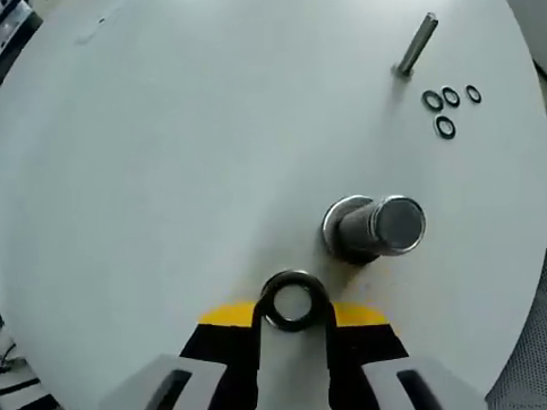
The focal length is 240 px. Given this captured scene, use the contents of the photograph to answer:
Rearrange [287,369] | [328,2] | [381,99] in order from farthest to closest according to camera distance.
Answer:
[328,2] > [381,99] > [287,369]

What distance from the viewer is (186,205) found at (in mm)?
141

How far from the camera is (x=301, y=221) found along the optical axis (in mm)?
134

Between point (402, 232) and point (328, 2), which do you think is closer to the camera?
point (402, 232)

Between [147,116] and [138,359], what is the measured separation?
181 millimetres

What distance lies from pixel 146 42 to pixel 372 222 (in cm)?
25.1

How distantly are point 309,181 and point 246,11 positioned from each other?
0.568ft

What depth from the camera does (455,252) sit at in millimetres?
122

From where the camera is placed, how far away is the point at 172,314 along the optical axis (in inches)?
5.18

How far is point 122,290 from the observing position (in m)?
0.14

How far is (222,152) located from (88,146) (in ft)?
0.43

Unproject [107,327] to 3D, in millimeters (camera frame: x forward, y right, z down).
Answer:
(133, -129, 95)

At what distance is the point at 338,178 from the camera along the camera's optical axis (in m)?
0.14

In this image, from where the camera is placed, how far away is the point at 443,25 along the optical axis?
0.499 ft

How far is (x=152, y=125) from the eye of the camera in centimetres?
15.3

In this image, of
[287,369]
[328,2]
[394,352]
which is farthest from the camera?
[328,2]

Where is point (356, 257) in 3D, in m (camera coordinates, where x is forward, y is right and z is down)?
(0.121, 0.044, 0.028)

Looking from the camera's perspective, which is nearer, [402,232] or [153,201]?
[402,232]

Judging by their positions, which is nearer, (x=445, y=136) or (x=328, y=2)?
(x=445, y=136)

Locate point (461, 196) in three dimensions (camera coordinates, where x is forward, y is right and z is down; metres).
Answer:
(0.127, 0.128, -0.005)

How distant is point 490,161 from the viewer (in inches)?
5.03

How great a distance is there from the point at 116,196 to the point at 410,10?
1.060 feet

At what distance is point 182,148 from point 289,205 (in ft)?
0.26
